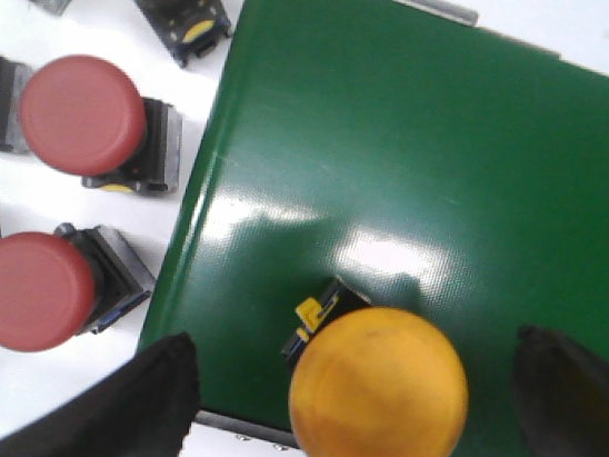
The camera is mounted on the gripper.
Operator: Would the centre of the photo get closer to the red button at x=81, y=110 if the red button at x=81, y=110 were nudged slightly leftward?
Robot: No
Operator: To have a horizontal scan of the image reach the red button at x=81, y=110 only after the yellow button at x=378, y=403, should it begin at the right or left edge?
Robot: Right
